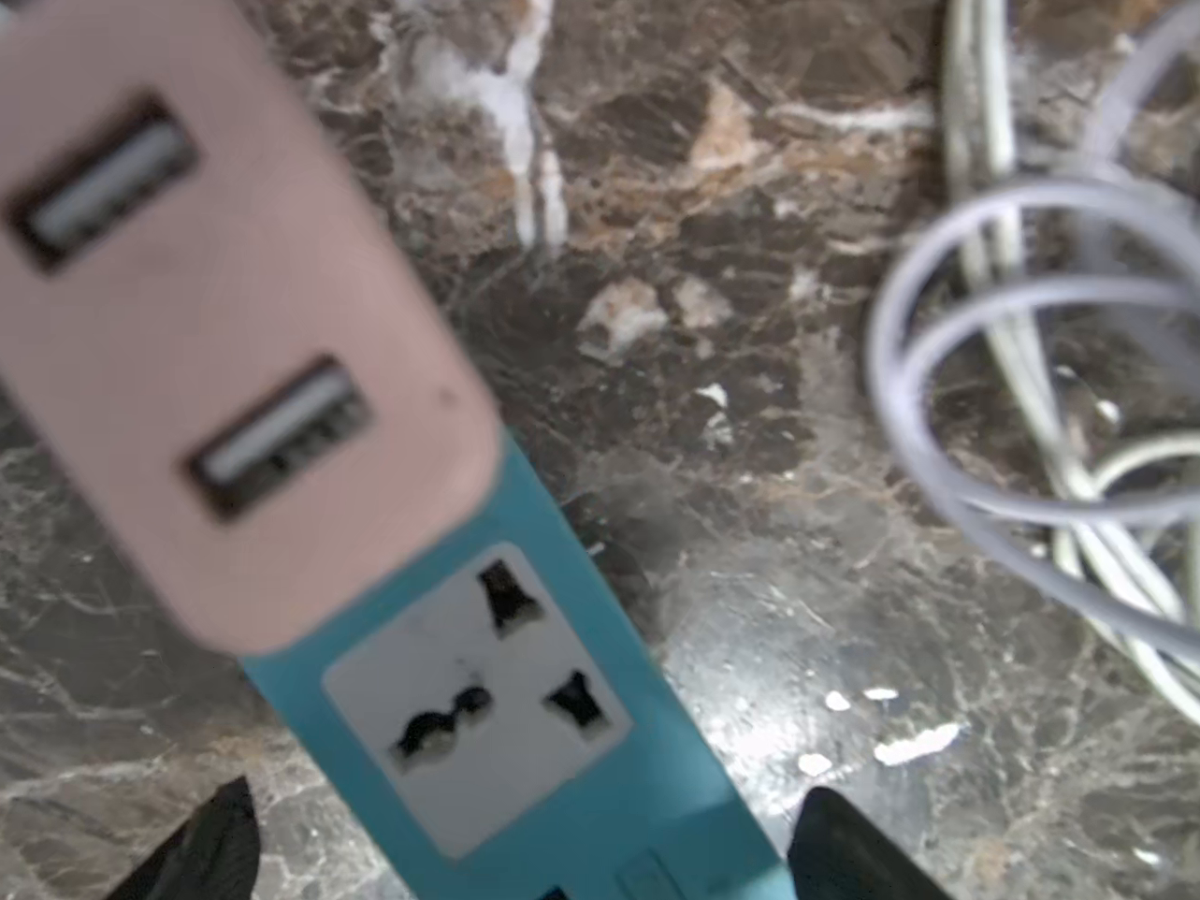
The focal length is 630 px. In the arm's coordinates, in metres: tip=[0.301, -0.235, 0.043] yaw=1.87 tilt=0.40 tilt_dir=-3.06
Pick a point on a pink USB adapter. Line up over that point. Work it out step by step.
Pink USB adapter: pixel (177, 304)
Spot straight below the gripper: (513, 815)
Offset right in the image ≈ -0.025 m
Offset up in the image ≈ 0.063 m
Image right, in the arm's axes = (cos(yaw), sin(yaw)) = (cos(1.87), sin(1.87)) = (-0.295, 0.956)
Image up, in the arm's axes = (-sin(yaw), cos(yaw)) = (-0.956, -0.295)
Move = offset right × image right + offset up × image up = -0.025 × (-0.295, 0.956) + 0.063 × (-0.956, -0.295) = (-0.053, -0.042) m
Target = tip + move = (0.301, -0.235) + (-0.053, -0.042) = (0.248, -0.277) m
Length of the move = √((-0.053)² + (-0.042)²) = 0.068 m
Lined up to begin with (within 0.02 m)? 0.068 ≥ 0.02, so no
